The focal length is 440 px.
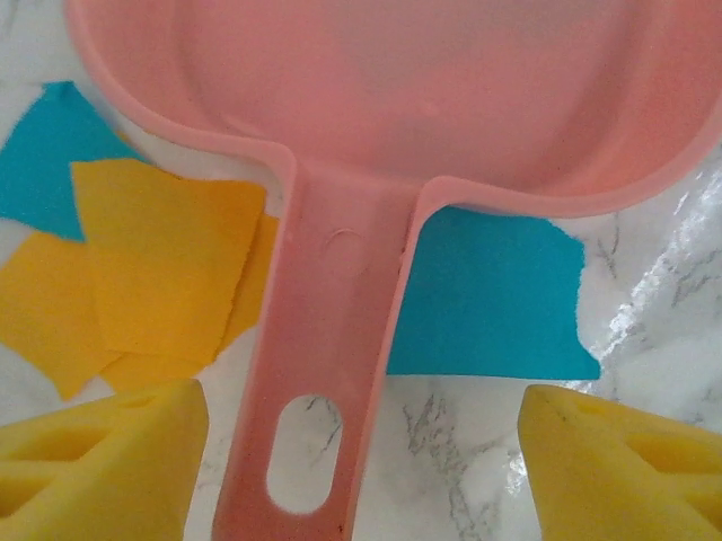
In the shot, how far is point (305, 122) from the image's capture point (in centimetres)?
11.7

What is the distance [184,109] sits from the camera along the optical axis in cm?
11.7

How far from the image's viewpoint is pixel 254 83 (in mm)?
117

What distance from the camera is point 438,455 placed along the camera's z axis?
12.1 cm

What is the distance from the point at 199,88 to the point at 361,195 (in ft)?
0.209

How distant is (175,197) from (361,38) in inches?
2.57

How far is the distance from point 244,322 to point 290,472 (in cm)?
4.4

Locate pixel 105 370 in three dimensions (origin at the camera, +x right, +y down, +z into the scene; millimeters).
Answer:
(-72, 29, 124)

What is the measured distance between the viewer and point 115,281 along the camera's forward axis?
4.81 inches

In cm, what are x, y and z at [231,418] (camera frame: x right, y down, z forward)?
(-3.6, 4.2, 12.3)

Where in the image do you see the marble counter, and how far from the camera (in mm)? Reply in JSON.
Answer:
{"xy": [666, 283], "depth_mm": 115}

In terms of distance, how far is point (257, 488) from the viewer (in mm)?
87

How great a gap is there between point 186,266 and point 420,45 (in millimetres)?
86

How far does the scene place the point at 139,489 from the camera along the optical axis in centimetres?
7.1

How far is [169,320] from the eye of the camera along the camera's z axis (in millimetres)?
122

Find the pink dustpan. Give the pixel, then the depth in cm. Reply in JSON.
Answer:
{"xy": [395, 102], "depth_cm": 11.5}
